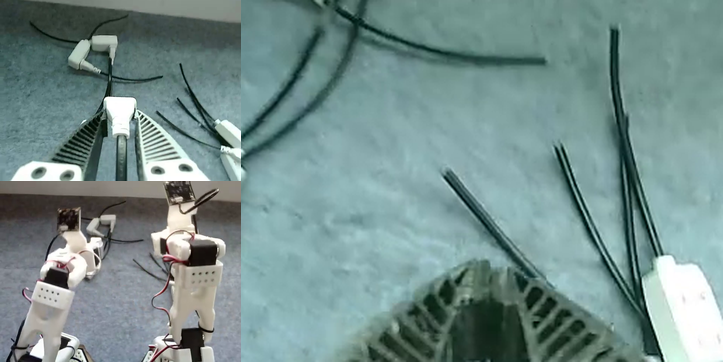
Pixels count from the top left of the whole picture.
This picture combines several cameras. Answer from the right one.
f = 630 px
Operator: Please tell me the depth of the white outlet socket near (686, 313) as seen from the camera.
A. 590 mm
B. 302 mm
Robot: B
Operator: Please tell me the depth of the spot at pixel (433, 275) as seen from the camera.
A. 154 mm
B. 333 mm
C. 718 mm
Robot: B
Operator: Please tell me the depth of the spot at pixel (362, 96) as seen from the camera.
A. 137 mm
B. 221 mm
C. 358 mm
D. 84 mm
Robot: C
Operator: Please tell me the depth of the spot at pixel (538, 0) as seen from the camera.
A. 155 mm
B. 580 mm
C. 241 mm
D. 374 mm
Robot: D
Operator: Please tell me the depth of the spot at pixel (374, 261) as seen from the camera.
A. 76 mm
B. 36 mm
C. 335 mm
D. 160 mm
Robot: C
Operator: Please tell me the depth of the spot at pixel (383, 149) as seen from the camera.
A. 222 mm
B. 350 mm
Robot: B
